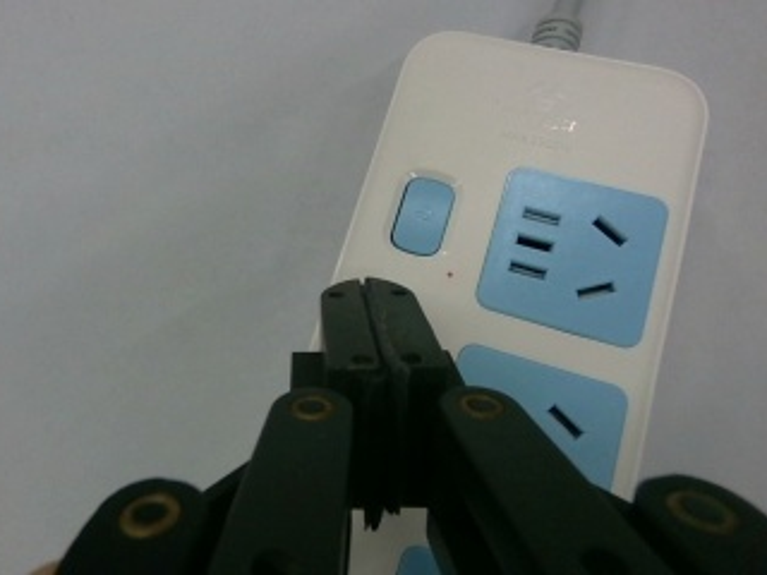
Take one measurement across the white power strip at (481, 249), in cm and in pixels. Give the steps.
Physical size: about 7.0 cm
Edges: (353, 224), (673, 288)
Apparent size = sqrt((673 - 353)^2 + (288 - 224)^2) = 326 px
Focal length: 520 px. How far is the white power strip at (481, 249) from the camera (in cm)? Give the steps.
Distance from the camera = focal length * physical size / apparent size = 520 * 7.0 / 326 = 11.2 cm
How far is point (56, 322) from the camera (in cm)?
16.0
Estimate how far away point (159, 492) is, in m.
0.060
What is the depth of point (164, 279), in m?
0.159
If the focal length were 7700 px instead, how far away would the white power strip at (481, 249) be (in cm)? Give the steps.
Distance from the camera = focal length * physical size / apparent size = 7700 * 7.0 / 326 = 165.3 cm
